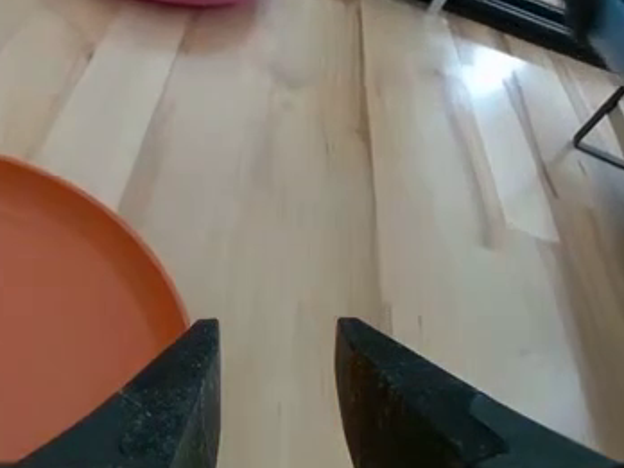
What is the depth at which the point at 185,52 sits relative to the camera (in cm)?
38.3

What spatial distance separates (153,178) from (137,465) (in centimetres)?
25.5

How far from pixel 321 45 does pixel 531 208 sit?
0.642 feet

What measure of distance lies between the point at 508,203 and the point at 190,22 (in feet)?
0.831

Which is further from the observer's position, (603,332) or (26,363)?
(603,332)

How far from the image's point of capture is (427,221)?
0.362 m

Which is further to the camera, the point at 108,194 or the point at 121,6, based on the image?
the point at 121,6

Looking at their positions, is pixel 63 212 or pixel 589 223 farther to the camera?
pixel 589 223

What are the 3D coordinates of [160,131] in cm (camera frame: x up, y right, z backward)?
(5.8, -8.6, -32.2)

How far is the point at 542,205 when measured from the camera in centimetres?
42.6

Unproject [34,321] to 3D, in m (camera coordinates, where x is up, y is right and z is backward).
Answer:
(-0.033, -0.105, -0.209)

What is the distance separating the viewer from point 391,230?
34.4 centimetres

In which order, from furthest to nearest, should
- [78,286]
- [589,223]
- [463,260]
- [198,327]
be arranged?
[589,223], [463,260], [78,286], [198,327]

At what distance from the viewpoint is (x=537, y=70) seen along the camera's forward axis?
1.930ft

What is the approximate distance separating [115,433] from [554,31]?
2.156 ft

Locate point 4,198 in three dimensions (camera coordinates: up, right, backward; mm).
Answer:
(15, -128, -228)

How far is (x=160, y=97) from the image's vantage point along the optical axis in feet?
1.118

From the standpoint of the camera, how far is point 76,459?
55 millimetres

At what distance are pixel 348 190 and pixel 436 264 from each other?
0.215 ft

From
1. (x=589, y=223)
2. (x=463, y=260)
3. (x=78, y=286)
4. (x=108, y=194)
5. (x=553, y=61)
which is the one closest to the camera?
(x=78, y=286)

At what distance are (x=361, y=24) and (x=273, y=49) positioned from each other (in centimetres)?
11.7

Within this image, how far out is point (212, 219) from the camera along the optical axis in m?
0.294

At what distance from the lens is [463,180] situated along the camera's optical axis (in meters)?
0.409
